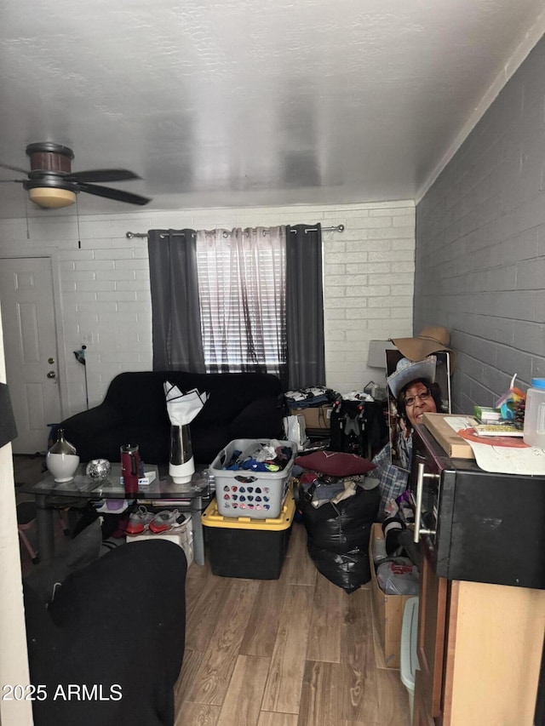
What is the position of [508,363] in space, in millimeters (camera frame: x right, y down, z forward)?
(854, 3, 1626)

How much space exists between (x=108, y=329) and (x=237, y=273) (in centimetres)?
142

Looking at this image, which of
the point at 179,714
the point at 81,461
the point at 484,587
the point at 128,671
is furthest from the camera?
the point at 81,461

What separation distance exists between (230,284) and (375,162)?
1724 mm

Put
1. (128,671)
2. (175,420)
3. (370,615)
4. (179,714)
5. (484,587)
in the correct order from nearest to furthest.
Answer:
(484,587) → (128,671) → (179,714) → (370,615) → (175,420)

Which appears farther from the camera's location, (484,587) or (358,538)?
(358,538)

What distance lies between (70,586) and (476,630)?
1.06 meters

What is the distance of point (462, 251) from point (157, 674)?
2.18 meters

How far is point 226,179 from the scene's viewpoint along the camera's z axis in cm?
314

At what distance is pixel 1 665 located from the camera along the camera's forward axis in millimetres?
852

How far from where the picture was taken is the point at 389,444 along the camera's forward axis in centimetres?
268

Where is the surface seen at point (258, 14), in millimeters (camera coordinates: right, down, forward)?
(-42, -1032, 1333)

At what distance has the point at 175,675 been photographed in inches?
60.1

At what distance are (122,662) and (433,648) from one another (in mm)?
799

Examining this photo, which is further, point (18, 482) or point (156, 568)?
point (18, 482)

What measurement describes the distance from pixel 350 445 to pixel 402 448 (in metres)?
0.99

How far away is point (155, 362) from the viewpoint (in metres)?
4.26

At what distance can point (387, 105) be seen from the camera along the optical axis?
2.00 metres

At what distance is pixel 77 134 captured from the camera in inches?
89.5

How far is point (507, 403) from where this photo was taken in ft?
4.03

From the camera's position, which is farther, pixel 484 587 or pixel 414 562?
pixel 414 562

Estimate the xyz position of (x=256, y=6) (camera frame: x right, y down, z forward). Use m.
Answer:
(-0.05, -1.03, 1.29)

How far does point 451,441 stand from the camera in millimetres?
1022
